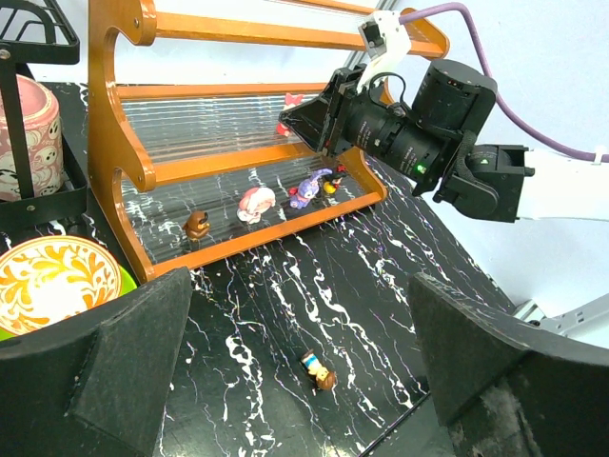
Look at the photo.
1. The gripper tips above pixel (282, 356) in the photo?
yes
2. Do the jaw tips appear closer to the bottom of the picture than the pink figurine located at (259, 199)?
yes
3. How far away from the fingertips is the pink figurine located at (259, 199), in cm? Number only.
38.9
